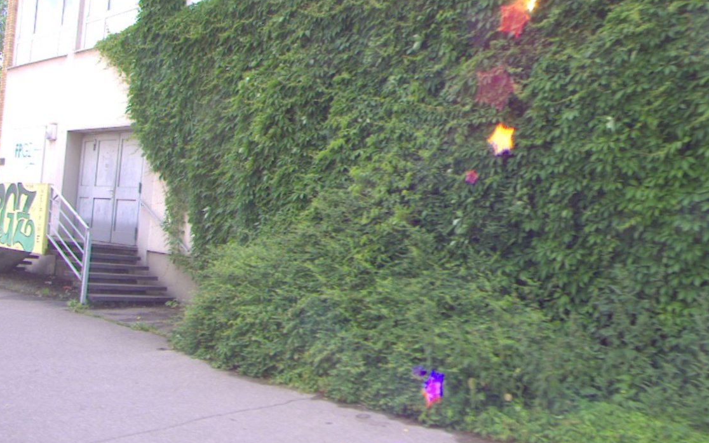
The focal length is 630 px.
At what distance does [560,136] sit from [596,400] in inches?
96.5

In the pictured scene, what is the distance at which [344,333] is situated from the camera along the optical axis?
6156mm

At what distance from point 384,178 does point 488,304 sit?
83.9 inches

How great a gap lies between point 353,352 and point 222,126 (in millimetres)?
5333

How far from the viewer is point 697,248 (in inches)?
199

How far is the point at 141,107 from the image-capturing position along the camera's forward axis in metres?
12.4

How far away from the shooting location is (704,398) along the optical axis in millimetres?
4459

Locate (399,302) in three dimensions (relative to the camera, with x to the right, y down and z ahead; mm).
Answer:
(431, 745, 5967)

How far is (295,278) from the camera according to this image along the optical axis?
7.01m

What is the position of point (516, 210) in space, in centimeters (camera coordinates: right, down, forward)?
(161, -11, 612)

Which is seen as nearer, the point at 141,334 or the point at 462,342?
the point at 462,342

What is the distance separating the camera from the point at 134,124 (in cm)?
1290

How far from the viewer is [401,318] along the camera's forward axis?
19.3ft

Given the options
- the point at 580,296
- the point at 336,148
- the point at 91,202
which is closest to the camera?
the point at 580,296

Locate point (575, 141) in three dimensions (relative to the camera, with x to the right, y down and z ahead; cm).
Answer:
(212, -75, 586)

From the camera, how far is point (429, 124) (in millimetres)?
7232

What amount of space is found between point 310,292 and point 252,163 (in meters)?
2.90

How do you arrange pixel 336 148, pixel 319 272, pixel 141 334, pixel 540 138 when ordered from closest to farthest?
pixel 540 138
pixel 319 272
pixel 336 148
pixel 141 334

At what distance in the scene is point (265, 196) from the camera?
29.5 ft

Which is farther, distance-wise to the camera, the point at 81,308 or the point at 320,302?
the point at 81,308

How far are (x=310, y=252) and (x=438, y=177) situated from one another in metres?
1.59

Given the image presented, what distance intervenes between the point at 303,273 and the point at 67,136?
32.8ft

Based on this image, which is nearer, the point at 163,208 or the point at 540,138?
the point at 540,138
